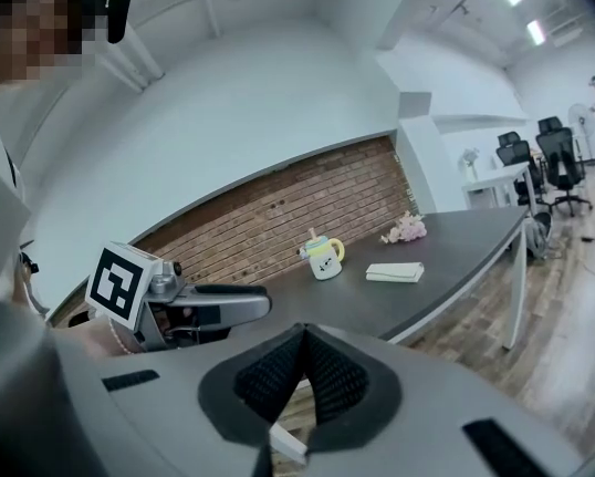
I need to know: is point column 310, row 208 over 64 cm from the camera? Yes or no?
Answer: yes
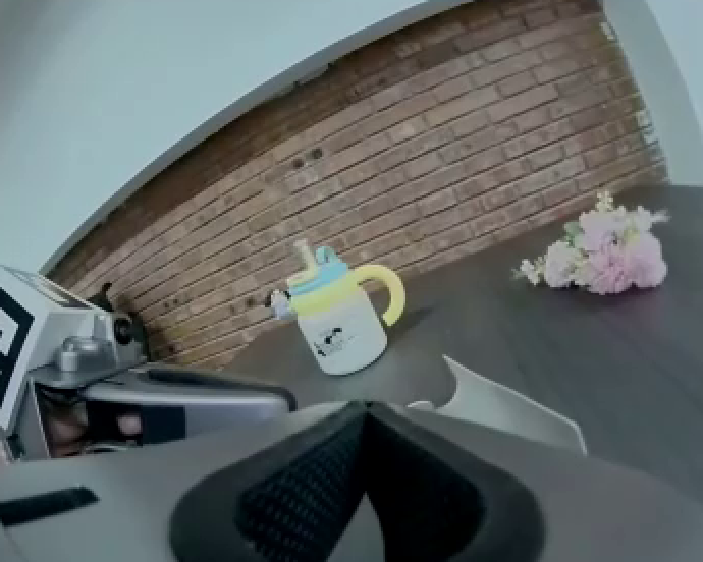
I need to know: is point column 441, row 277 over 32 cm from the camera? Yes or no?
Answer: yes
